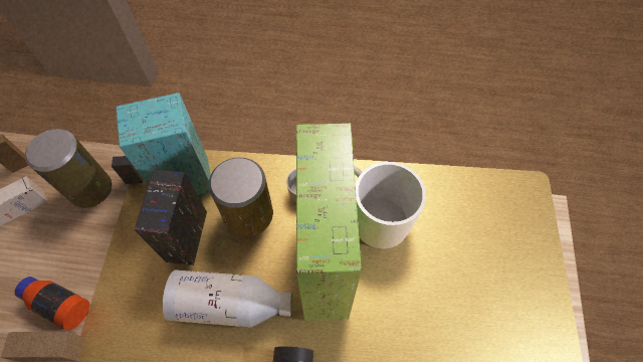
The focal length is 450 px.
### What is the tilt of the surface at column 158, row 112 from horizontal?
0°

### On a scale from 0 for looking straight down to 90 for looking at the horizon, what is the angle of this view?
28°

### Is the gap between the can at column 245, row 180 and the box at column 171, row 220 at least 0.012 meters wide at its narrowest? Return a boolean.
True

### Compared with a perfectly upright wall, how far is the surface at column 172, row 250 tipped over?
0°

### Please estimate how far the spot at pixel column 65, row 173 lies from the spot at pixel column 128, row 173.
0.092 meters

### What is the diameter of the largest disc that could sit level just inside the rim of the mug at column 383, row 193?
0.083 meters

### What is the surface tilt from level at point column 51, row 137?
0°

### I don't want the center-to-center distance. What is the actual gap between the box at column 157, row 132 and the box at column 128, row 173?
0.021 meters

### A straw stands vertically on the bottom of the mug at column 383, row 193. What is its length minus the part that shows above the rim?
0.096 meters

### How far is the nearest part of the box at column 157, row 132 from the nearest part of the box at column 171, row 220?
0.017 meters

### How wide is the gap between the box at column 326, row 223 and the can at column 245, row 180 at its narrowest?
0.046 meters

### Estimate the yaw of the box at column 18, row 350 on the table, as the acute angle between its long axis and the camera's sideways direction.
0°

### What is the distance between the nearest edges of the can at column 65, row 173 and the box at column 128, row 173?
0.020 meters

